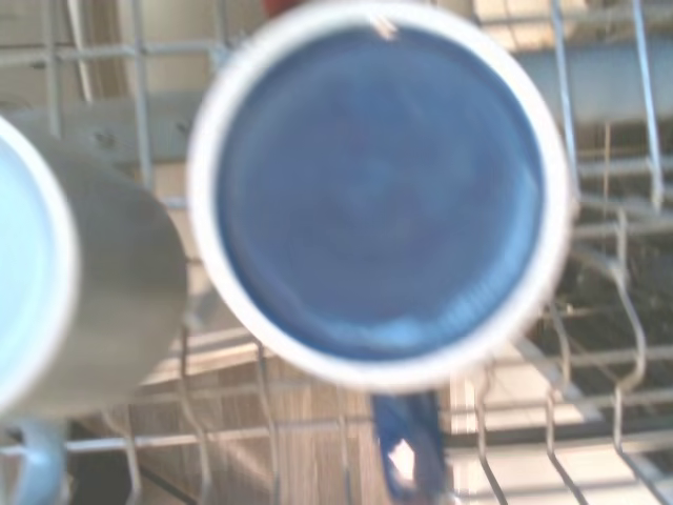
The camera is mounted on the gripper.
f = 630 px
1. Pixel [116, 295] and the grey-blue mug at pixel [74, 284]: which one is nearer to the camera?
the grey-blue mug at pixel [74, 284]
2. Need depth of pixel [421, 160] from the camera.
144 mm
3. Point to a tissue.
I'd need a view that shows the tissue, and this one doesn't.
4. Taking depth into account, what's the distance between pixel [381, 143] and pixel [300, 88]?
22 mm
